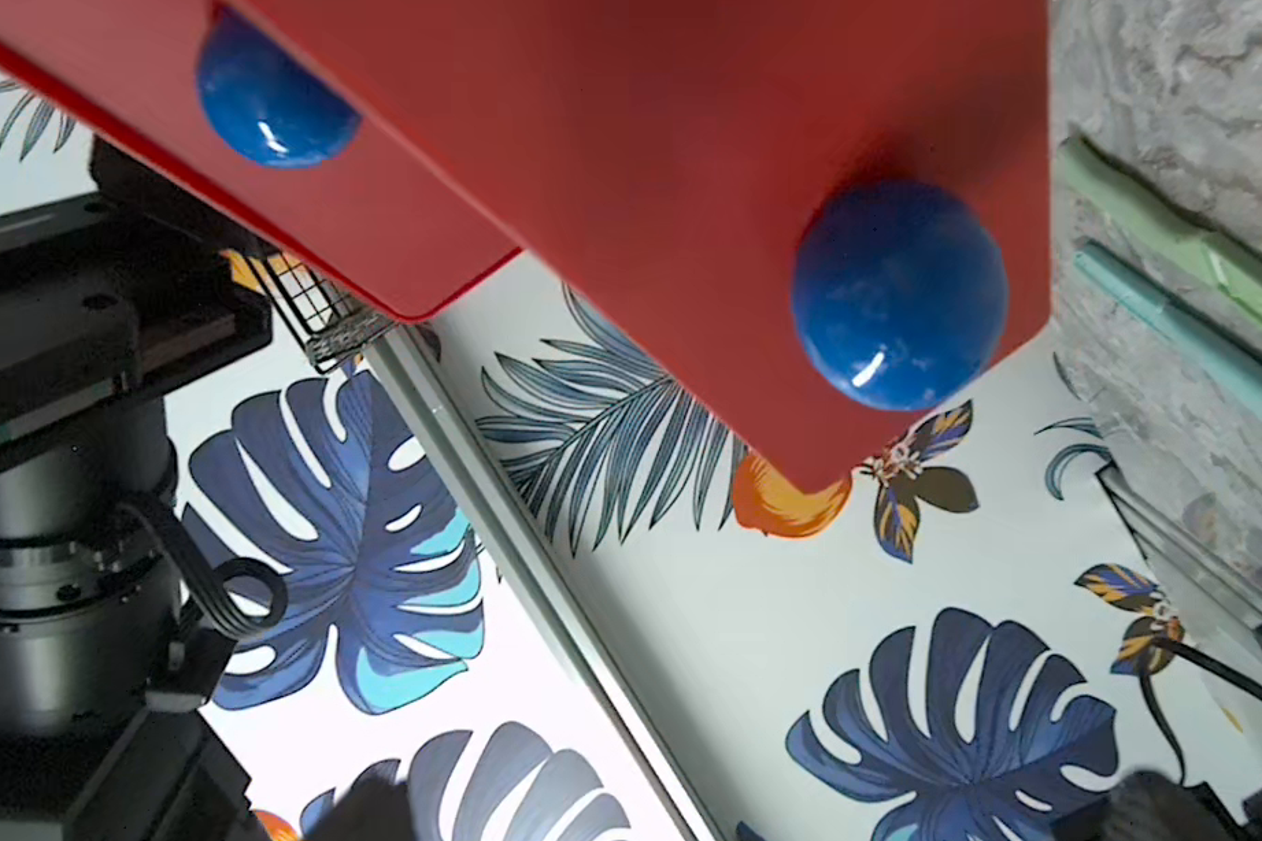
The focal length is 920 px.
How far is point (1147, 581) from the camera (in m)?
0.673
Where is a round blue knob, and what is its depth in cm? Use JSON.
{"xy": [918, 321], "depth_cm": 12.0}
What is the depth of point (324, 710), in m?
0.680
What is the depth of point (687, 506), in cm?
66.8
